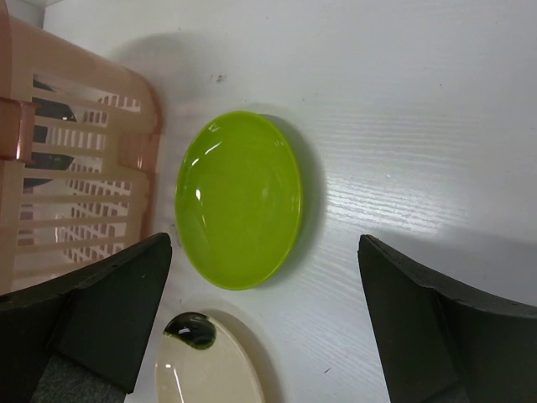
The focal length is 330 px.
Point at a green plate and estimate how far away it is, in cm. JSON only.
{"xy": [239, 184], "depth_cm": 29.0}
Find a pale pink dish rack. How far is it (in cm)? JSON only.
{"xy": [68, 217], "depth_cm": 29.7}
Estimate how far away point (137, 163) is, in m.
0.350
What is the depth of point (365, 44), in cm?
22.5
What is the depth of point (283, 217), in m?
0.257
